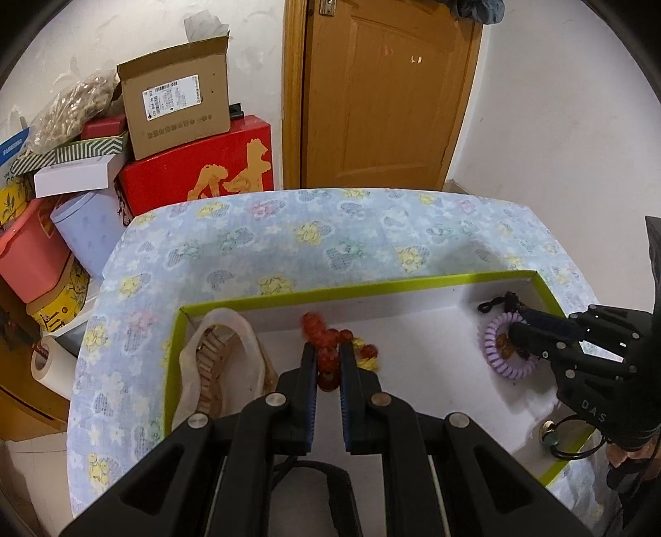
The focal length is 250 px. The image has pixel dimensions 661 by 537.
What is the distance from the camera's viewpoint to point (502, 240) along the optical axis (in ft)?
0.818

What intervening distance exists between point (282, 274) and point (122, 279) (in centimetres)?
15.4

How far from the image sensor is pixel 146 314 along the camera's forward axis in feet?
0.520

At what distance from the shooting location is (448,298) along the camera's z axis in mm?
169

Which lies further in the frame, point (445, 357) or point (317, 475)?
point (445, 357)

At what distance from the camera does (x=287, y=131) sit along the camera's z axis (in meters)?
0.704

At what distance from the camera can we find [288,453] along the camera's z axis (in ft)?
0.202

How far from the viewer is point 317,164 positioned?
0.828m

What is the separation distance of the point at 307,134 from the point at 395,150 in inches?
16.35

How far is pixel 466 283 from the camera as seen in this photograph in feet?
0.537

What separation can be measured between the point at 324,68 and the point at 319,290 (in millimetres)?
768

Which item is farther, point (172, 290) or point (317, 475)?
point (172, 290)

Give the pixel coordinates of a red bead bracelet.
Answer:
(326, 335)

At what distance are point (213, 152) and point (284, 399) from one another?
61.1 cm

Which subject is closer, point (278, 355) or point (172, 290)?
point (278, 355)

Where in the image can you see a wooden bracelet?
(231, 351)

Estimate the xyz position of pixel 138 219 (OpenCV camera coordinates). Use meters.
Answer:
(-0.223, -0.075, 0.233)

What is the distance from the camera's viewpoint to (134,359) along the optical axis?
0.134 metres

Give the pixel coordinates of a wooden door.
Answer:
[384, 91]

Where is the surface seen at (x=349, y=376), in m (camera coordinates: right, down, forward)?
(0.008, 0.034, 0.090)
